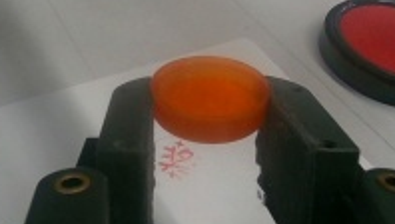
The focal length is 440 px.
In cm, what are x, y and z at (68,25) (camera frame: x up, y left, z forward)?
(4.3, 6.3, 20.7)

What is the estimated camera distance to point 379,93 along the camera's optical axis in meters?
0.193

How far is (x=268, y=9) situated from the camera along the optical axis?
0.234 meters

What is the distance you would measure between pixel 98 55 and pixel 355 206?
0.148m

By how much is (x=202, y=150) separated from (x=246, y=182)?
0.020 meters

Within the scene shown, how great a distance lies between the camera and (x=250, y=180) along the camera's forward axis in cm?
16.1

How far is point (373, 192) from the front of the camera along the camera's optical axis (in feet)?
0.223

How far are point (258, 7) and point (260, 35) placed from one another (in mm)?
25

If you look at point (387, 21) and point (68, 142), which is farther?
point (387, 21)

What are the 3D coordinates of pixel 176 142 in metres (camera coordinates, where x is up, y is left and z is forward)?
(-0.012, 0.008, 0.168)

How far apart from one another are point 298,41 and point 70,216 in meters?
0.180

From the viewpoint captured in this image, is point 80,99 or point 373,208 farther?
point 80,99

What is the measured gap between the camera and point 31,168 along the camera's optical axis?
0.501ft

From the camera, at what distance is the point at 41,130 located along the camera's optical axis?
0.538 ft

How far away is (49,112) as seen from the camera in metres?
0.170

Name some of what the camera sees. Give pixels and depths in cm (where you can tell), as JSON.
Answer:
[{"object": "white paper", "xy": [47, 150], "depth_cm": 15.8}, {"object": "orange cap", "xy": [208, 97]}]

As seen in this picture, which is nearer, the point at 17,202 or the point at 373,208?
the point at 373,208

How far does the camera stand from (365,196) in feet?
0.225
